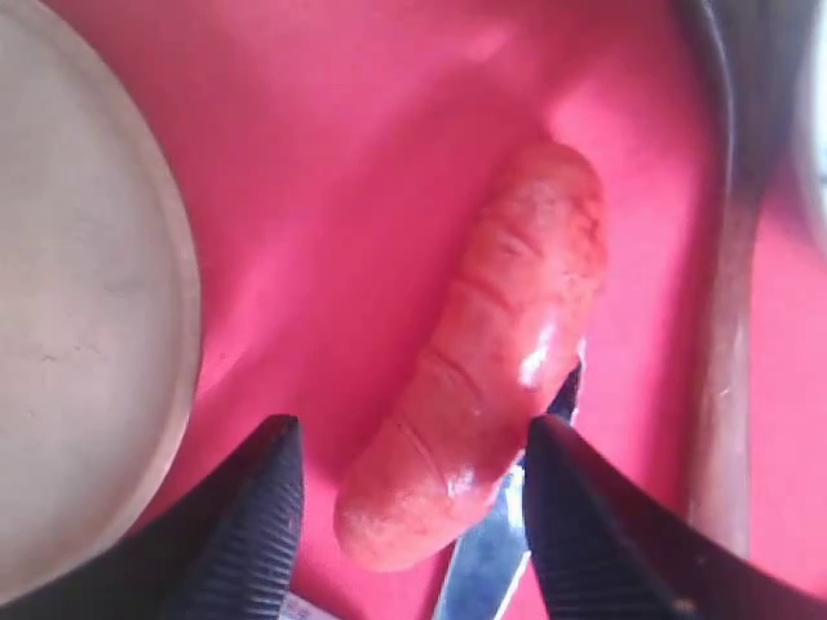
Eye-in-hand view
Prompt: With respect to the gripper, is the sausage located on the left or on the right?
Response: Right.

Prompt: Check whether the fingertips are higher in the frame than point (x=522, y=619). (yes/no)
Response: Yes.

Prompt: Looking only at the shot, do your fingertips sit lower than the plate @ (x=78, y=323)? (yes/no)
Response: Yes.

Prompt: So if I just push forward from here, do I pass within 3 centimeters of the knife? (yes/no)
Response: No.

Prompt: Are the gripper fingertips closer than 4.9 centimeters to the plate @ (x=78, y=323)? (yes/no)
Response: No.

